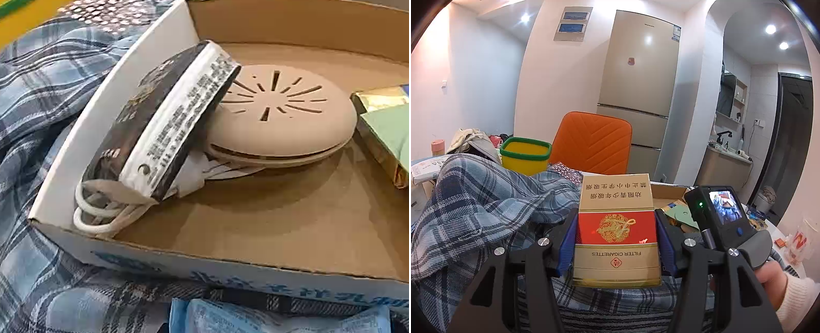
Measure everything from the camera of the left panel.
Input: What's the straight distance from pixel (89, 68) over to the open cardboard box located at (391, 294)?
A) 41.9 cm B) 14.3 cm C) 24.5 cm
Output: C
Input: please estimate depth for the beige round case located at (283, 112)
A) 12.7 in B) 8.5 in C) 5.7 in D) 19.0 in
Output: C
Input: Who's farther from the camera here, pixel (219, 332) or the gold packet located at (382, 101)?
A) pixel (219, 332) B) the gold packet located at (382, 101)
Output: B
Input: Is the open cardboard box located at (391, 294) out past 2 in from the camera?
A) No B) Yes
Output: B
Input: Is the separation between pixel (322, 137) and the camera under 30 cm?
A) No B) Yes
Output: B
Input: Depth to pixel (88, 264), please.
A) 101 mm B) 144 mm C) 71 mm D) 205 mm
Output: B
